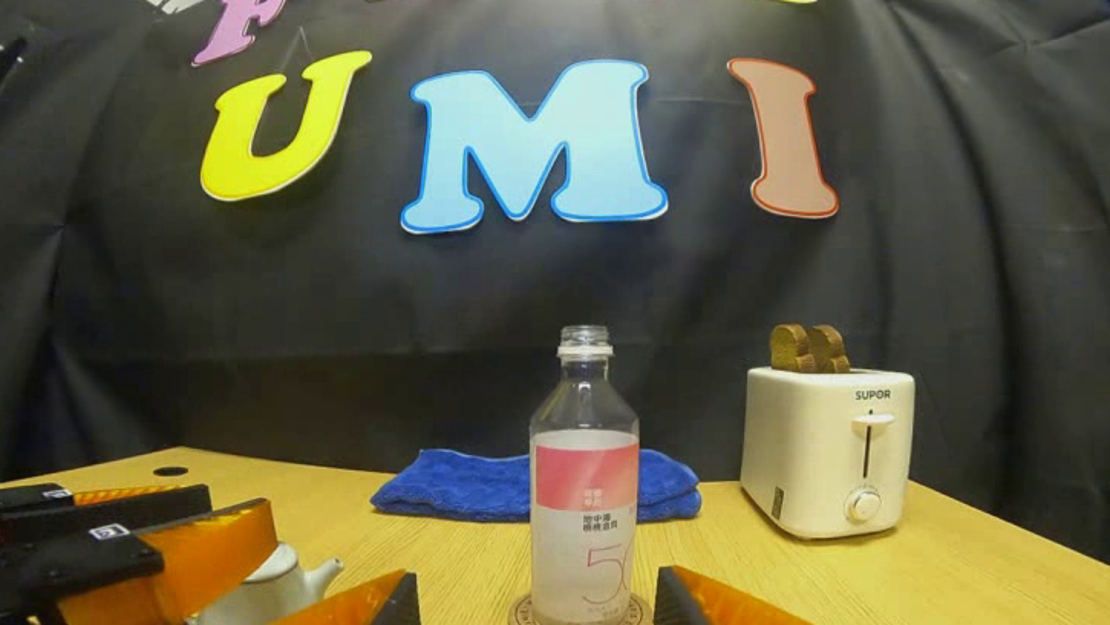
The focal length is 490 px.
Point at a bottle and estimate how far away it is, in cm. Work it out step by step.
Position in the image: (582, 422)
Opposite edges: (532, 481), (637, 481)
Apparent size = 637 − 532 = 105 px
True size ≈ 5.6 cm
Depth = focal length × true size ÷ apparent size = 490 × 5.6 ÷ 105 = 26.1 cm
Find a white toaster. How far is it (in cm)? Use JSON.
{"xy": [827, 422], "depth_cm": 35.2}
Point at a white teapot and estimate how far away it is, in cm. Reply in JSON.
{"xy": [282, 585], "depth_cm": 19.7}
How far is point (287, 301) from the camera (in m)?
0.68
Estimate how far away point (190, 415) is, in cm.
72.4
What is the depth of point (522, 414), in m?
0.65
